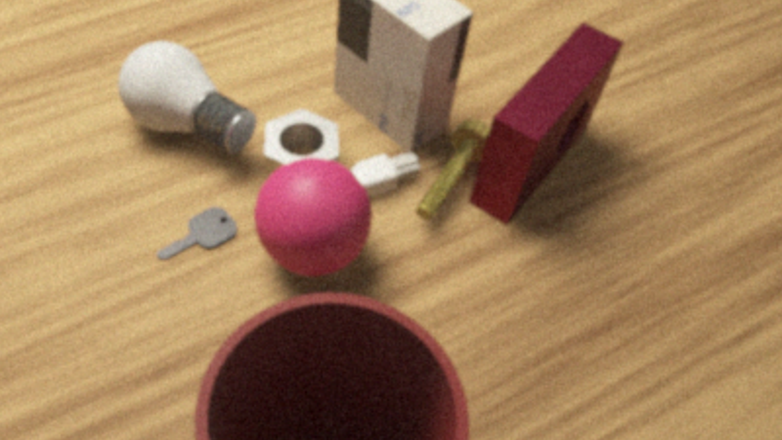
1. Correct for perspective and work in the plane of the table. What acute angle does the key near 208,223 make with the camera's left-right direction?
39 deg
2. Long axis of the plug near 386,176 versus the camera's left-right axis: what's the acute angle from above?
27 deg
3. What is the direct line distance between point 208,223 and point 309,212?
77 mm
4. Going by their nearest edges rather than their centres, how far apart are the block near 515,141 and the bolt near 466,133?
5 mm
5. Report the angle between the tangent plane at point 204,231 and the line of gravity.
89 deg
